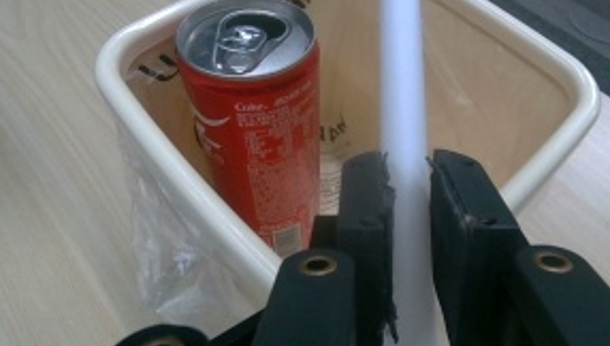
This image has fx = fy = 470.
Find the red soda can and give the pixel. (257, 114)
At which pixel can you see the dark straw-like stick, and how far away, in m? No dark straw-like stick visible
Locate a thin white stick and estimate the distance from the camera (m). (399, 73), 0.11 m
